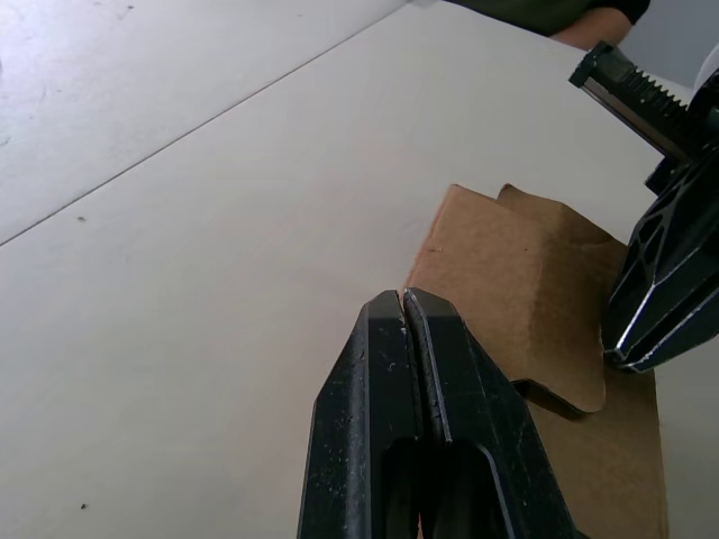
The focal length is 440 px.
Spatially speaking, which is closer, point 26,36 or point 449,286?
point 449,286

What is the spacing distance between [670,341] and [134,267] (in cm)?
20.2

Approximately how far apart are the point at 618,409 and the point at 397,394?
0.223ft

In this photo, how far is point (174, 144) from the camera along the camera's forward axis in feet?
0.878

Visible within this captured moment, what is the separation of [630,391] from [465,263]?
0.050 metres

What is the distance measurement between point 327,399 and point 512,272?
6.9cm

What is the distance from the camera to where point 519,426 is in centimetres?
6.0

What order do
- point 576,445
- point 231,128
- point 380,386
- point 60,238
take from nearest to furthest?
point 380,386 → point 576,445 → point 60,238 → point 231,128

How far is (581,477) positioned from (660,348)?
0.033 m

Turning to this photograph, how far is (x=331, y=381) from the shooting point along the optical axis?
6.9 cm

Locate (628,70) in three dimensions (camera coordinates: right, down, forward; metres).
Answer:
(0.081, -0.059, 0.133)

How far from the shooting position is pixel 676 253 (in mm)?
101

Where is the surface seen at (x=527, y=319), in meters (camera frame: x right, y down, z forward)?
(0.039, 0.013, 0.105)

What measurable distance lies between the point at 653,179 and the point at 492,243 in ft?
0.236

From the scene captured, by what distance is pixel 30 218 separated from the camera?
0.702 feet

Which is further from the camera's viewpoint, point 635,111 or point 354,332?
point 635,111

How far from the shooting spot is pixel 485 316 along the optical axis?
10.4 cm

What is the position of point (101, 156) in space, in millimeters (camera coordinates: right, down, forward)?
(-149, -63, 252)

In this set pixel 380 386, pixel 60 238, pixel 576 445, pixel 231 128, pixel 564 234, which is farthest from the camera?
pixel 231 128

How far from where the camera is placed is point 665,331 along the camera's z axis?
0.097m

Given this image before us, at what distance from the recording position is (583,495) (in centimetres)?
8.8

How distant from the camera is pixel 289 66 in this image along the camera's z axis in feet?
1.167

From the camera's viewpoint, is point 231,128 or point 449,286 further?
point 231,128
